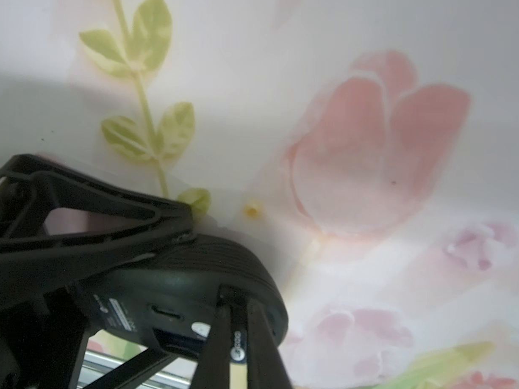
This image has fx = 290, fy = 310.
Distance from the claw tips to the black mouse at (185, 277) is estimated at two centimetres.
